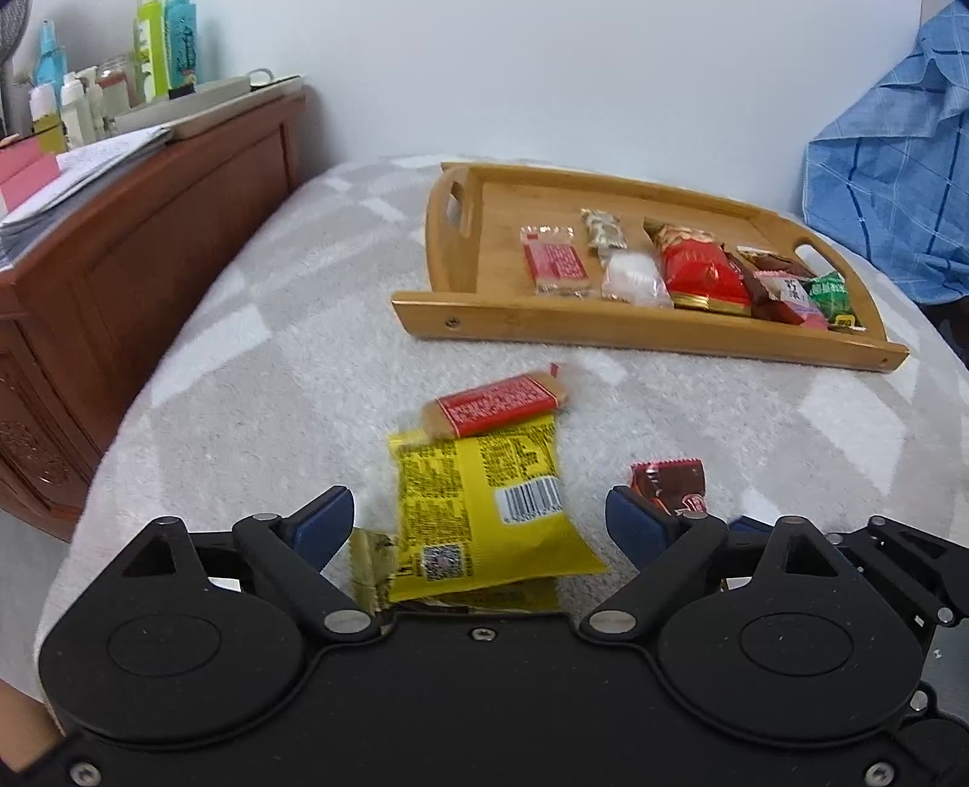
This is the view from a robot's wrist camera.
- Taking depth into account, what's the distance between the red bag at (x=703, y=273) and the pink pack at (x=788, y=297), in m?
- About 0.071 meters, straight-line.
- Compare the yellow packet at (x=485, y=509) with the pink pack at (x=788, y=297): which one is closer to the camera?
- Going with the yellow packet.
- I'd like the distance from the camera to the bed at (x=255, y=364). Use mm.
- Its depth is about 246 millimeters.
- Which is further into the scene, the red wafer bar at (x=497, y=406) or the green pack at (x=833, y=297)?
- The green pack is the farther one.
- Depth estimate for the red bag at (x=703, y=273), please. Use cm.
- The depth is 25.3 centimeters.
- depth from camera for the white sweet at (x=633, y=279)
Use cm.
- 25.9 centimeters.
